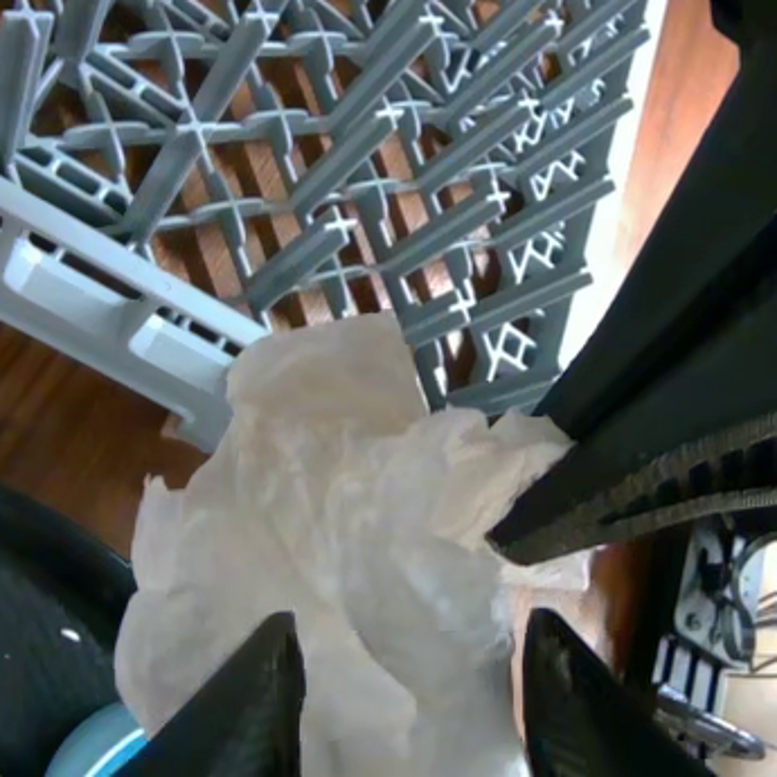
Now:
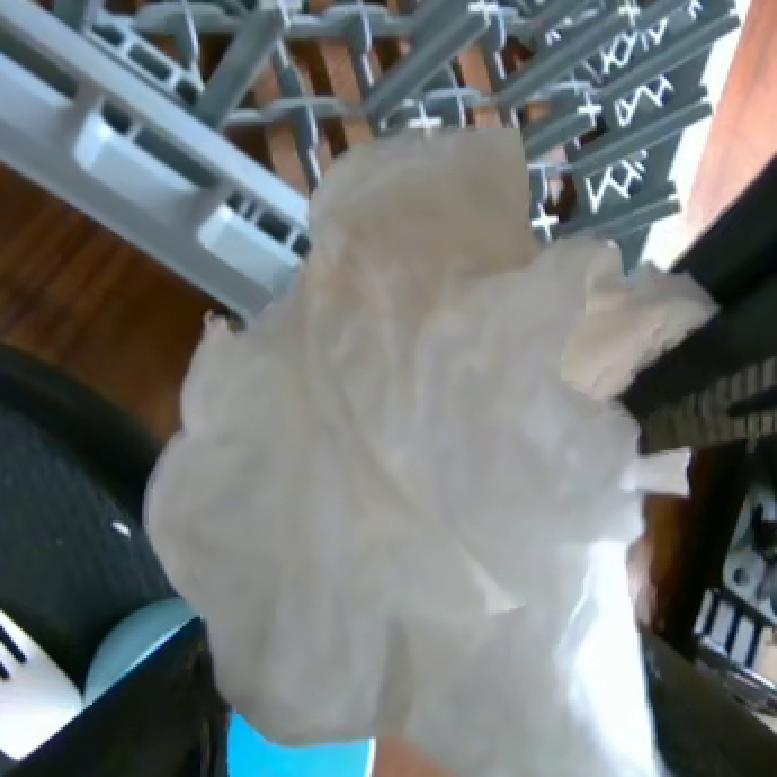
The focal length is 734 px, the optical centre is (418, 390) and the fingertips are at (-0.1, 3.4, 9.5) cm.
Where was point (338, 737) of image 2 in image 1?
out of view
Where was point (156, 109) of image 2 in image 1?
[79, 237]
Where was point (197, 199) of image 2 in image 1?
[127, 311]
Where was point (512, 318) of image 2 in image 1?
[392, 481]
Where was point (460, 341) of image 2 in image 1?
[356, 498]
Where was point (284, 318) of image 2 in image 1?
[217, 472]
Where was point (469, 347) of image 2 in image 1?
[364, 504]
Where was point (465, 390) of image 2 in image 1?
[364, 540]
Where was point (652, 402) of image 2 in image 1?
[527, 525]
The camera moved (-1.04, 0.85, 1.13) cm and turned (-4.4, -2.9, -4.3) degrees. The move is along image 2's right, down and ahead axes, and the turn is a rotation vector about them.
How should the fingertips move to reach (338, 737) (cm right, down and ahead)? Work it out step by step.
Same point in image 1: out of view, so can't triangulate
Depth by eye ≈ 7.5 cm
Right of the camera = (x - centre x) · depth / focal length = (338 - 418) · 7.5 / 734 = -0.8 cm
Down from the camera = (y - centre y) · depth / focal length = (737 - 390) · 7.5 / 734 = 3.5 cm
Offset = (right, down, depth) - fingertips = (-0.8, 3.5, 7.5) - (-0.1, 3.4, 9.5) = (-0.7, 0.1, -2.0) cm
Between the fingers? yes
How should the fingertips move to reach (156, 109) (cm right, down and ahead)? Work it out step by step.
Same point in image 1: (79, 237)
Lens distortion: small
Corrected for the turn = (79, 237) rotated by (4.4, 2.9, 4.3) degrees = (131, 157)
Parallax in y = 157 - 109 = 48 px
Pixels from centre = 157 - 390 = -233 px
Depth = (focal length · move down - pixels from centre · move ahead) / parallax = (734 · 0.85 - (-233) · 1.13) / 48 = (623.9 - (-263.29)) / 48 = 887.19 / 48 = 18.5 cm
Right of the camera = (x - centre x) · depth / focal length = (156 - 418) · 18.5 / 734 = -6.6 cm
Down from the camera = (y - centre y) · depth / focal length = (109 - 390) · 18.5 / 734 = -7.1 cm
Offset = (right, down, depth) - fingertips = (-6.6, -7.1, 18.5) - (-0.1, 3.4, 9.5) = (-6.5, -10.5, 9.0) cm
Between the fingers? no
